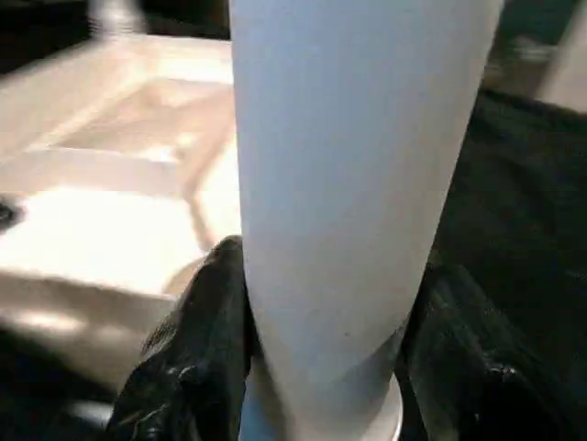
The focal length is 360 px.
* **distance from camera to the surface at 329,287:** 2.3in
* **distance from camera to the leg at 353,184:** 2.0in
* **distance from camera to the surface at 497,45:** 36.8in
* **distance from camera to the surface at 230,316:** 2.4in
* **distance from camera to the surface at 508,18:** 34.9in
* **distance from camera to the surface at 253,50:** 1.9in
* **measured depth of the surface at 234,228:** 9.0in
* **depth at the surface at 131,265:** 8.0in
